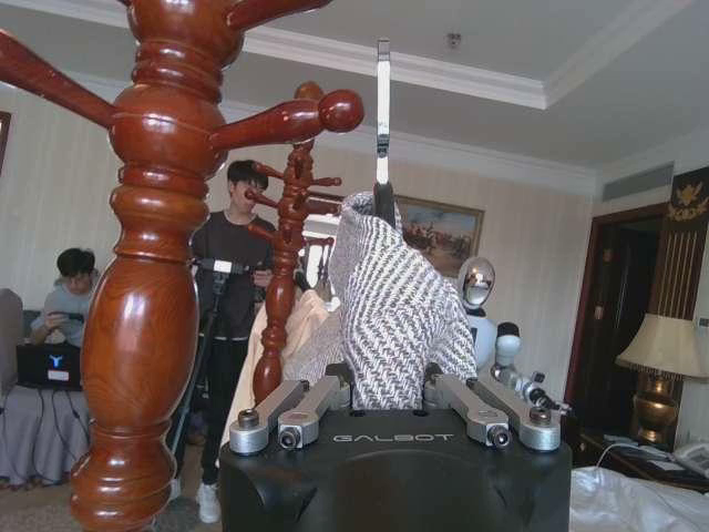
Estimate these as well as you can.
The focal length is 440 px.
camera to the surface at (574,167) distance pls -> Roughly 380 centimeters.
In this picture, how far from the camera is the surface at (192,166)? -> Roughly 33 centimeters.
In terms of depth, which comes first from the camera: the surface at (636,152) or the surface at (7,361)? -> The surface at (7,361).
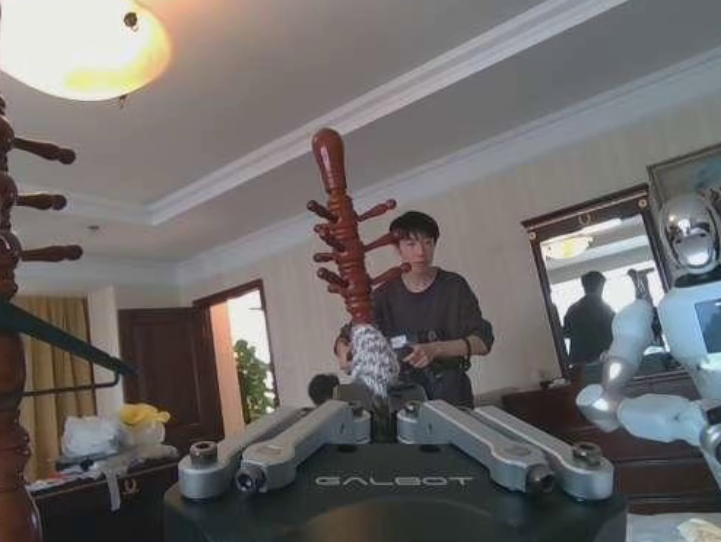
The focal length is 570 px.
camera to the surface at (410,181) distance pls -> Roughly 424 centimeters.
In this picture, how far from the camera is the surface at (243,162)? -> Roughly 378 centimeters.
In terms of depth, which comes first from the camera: the surface at (444,230) or the surface at (161,370)? -> The surface at (444,230).
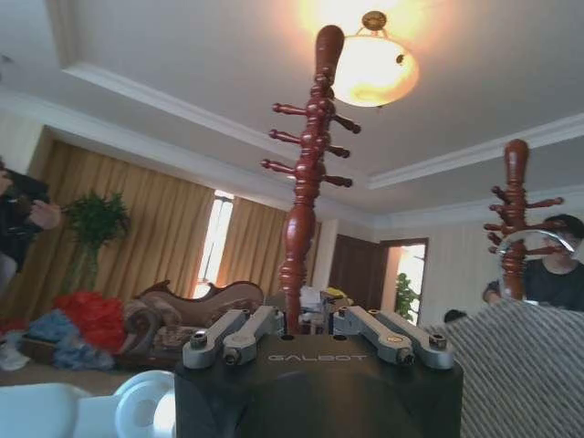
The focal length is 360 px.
camera to the surface at (302,88) distance pls -> Roughly 287 centimeters.
In this picture, how far from the camera is the surface at (559,62)? -> Roughly 209 centimeters.
In terms of depth, which comes first from the camera: the surface at (250,119) or the surface at (169,271)? -> The surface at (250,119).
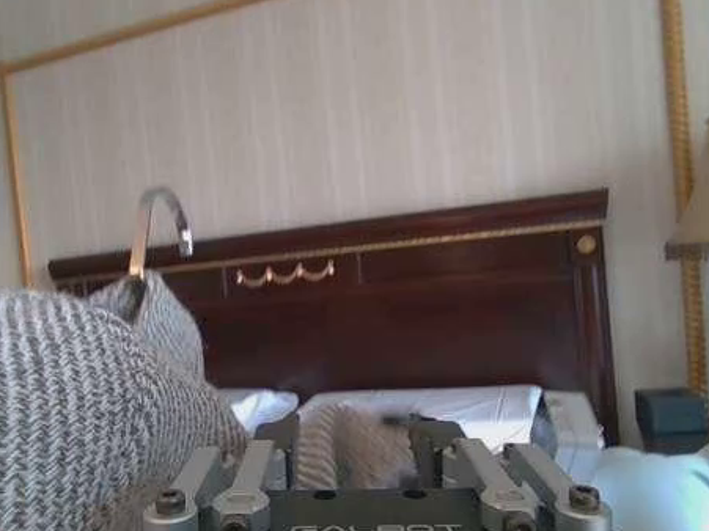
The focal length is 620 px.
camera to the surface at (363,264) distance pls -> Roughly 194 centimeters.
In this picture, how far from the camera is the surface at (584,365)? -> Roughly 174 centimeters.
In terms of depth, which comes first from the camera: the surface at (282,220) or the surface at (607,340)? -> The surface at (607,340).
